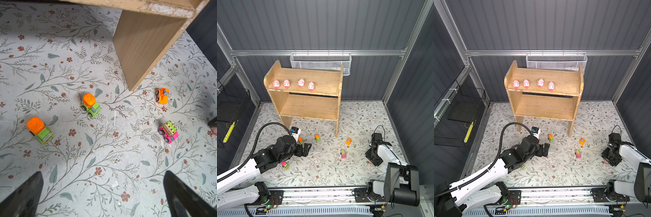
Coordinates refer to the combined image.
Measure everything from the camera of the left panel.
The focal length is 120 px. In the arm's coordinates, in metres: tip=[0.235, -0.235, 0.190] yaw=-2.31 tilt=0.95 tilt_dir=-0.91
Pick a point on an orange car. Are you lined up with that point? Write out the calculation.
Orange car: at (162, 96)
Where the gripper would land if lowered straight down: (81, 176)
Error right in the picture ≈ 0.222 m
Error up in the picture ≈ 0.196 m
Picture right, in the arm's axes = (cos(yaw), sin(yaw)) = (cos(-2.31), sin(-2.31)) = (-0.674, -0.739)
Picture up, in the arm's axes = (-sin(yaw), cos(yaw)) = (0.739, -0.674)
Move = error right × picture right + error up × picture up = 0.222 × (-0.674, -0.739) + 0.196 × (0.739, -0.674) = (-0.005, -0.296) m
New position = tip + move = (0.235, -0.235) + (-0.005, -0.296) = (0.230, -0.531) m
Distance to move = √((-0.005)² + (-0.296)²) = 0.296 m
Lined up (within 0.02 m)? 0.296 ≥ 0.02, so no
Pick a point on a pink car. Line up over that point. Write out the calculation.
Pink car: at (168, 132)
Where the gripper would land if lowered straight down: (81, 176)
Error right in the picture ≈ 0.213 m
Error up in the picture ≈ 0.091 m
Picture right, in the arm's axes = (cos(yaw), sin(yaw)) = (cos(-2.31), sin(-2.31)) = (-0.674, -0.739)
Picture up, in the arm's axes = (-sin(yaw), cos(yaw)) = (0.739, -0.674)
Move = error right × picture right + error up × picture up = 0.213 × (-0.674, -0.739) + 0.091 × (0.739, -0.674) = (-0.076, -0.219) m
New position = tip + move = (0.235, -0.235) + (-0.076, -0.219) = (0.159, -0.454) m
Distance to move = √((-0.076)² + (-0.219)²) = 0.232 m
Lined up before moving (within 0.02 m)? 0.232 ≥ 0.02, so no
